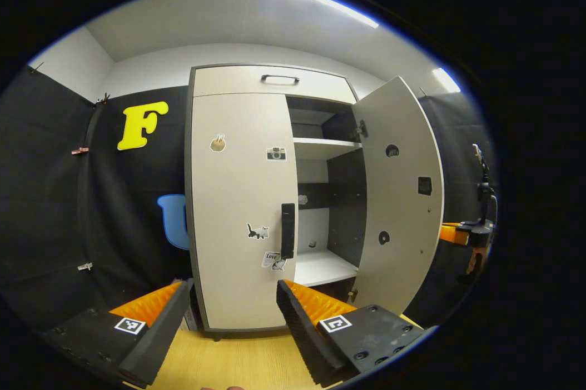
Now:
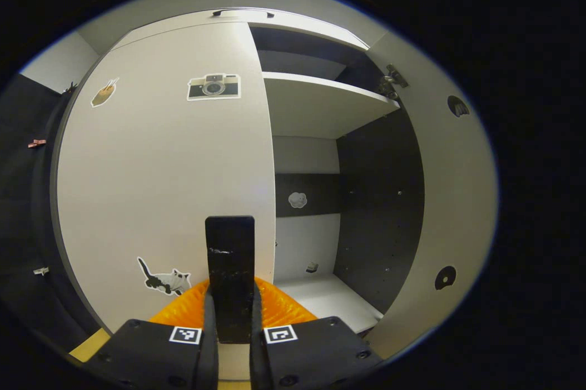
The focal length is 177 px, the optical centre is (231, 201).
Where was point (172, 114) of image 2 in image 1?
[261, 166]
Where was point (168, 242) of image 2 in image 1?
[261, 215]
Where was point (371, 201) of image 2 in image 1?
[345, 200]
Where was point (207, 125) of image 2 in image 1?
[275, 172]
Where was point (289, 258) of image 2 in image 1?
[298, 236]
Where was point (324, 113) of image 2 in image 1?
[319, 152]
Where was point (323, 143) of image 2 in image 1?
[320, 163]
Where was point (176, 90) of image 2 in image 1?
[261, 153]
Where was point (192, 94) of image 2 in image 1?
[268, 157]
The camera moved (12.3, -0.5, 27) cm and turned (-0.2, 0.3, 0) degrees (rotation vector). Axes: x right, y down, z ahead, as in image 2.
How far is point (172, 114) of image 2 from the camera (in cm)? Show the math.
Same point in image 1: (261, 166)
Lens distortion: too large to triangulate
Depth ≈ 13.9 cm
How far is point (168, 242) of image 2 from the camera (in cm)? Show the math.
Same point in image 1: (261, 215)
Lens distortion: too large to triangulate
Depth ≈ 14.6 cm
